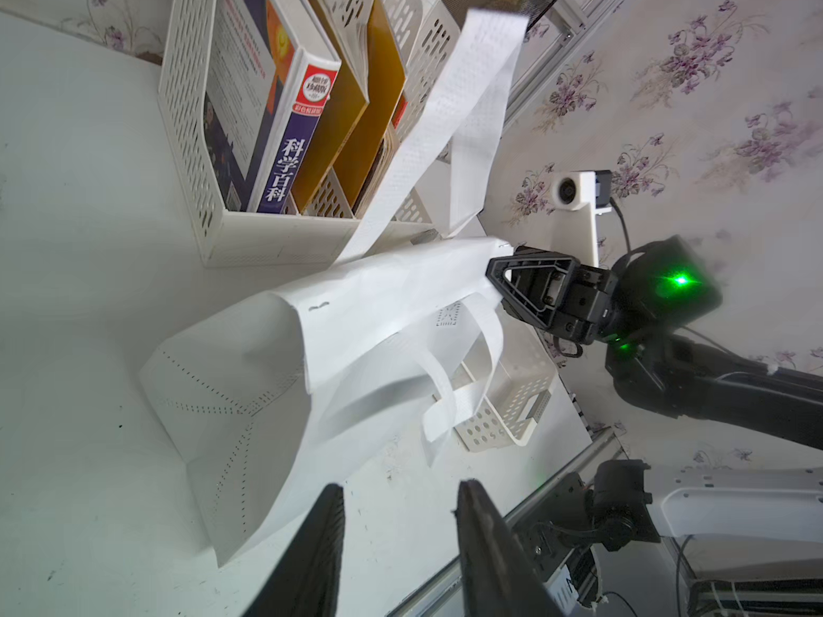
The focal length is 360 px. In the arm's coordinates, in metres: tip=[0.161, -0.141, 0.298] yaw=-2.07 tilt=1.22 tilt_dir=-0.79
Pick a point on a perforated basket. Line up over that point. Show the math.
Perforated basket: pixel (239, 237)
Spot straight below the gripper: (178, 555)
Offset right in the image ≈ -0.040 m, after correcting for the viewing angle (in raw pixels, the point is right of the landing spot)
Offset up in the image ≈ 0.263 m
Image right, in the arm's axes = (cos(yaw), sin(yaw)) = (cos(-2.07), sin(-2.07)) = (-0.479, -0.878)
Image up, in the arm's axes = (-sin(yaw), cos(yaw)) = (0.878, -0.479)
Move = offset right × image right + offset up × image up = -0.040 × (-0.479, -0.878) + 0.263 × (0.878, -0.479) = (0.250, -0.091) m
New position = tip + move = (0.161, -0.141) + (0.250, -0.091) = (0.411, -0.232) m
Length of the move = √(0.250² + (-0.091)²) = 0.266 m
Already lined up (within 0.02 m)? 0.266 ≥ 0.02, so no
